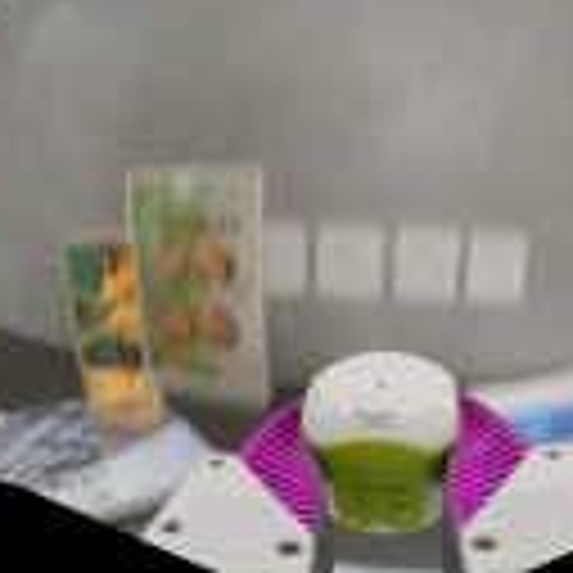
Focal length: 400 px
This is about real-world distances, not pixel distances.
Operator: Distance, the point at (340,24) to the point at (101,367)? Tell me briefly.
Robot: Around 21.1 inches, point to point.
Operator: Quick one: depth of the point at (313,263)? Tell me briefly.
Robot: Estimated at 21.1 inches.
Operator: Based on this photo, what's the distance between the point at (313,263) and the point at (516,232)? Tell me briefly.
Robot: The distance is about 11.3 inches.
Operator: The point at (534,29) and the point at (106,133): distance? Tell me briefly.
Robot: About 27.1 inches, straight-line.
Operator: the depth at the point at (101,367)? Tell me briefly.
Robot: Maybe 16.2 inches.
